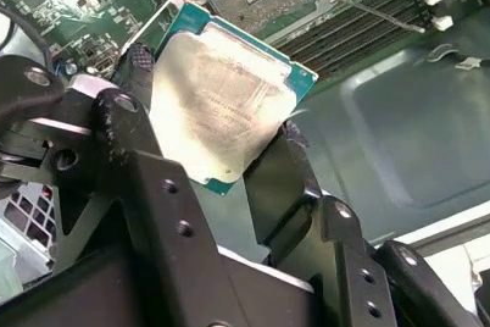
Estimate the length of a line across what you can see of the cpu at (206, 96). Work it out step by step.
True size ≈ 4.2 cm
Endpoints: (154, 64), (272, 137)
Size in pixels = √((272 − 154)² + (137 − 64)²) = 139 px
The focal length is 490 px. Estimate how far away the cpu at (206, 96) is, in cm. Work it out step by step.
Depth = focal length × true size / size in pixels = 490 × 4.2 / 139 = 14.8 cm
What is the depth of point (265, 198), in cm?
14.0
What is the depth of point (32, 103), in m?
0.096
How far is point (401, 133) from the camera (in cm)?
27.8
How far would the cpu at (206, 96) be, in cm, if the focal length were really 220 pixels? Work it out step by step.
Depth = focal length × true size / size in pixels = 220 × 4.2 / 139 = 6.6 cm
